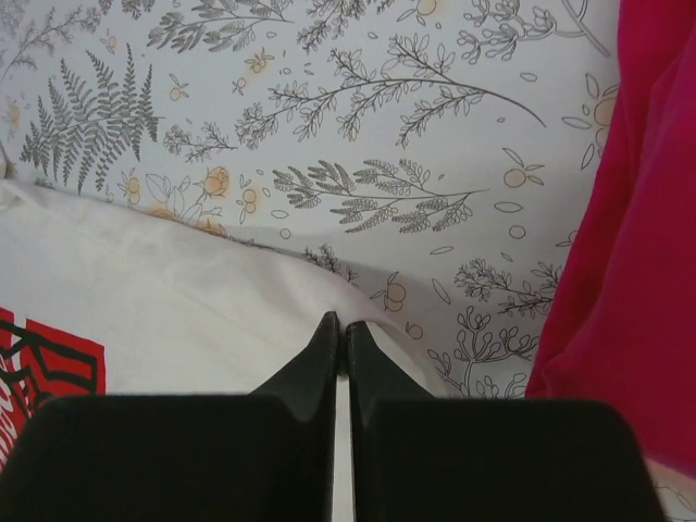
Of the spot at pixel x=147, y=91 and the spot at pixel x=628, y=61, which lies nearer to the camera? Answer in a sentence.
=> Of the spot at pixel x=628, y=61 and the spot at pixel x=147, y=91, the one nearer the lens is the spot at pixel x=628, y=61.
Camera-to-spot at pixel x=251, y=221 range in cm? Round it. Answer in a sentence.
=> The spot at pixel x=251, y=221 appears at a camera distance of 24 centimetres.
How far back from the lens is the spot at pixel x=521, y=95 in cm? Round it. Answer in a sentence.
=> The spot at pixel x=521, y=95 lies at roughly 18 centimetres from the camera.
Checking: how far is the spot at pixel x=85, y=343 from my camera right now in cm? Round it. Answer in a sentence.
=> The distance between the lens and the spot at pixel x=85, y=343 is 31 centimetres.
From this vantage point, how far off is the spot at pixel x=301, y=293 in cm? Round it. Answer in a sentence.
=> The spot at pixel x=301, y=293 lies at roughly 22 centimetres from the camera.
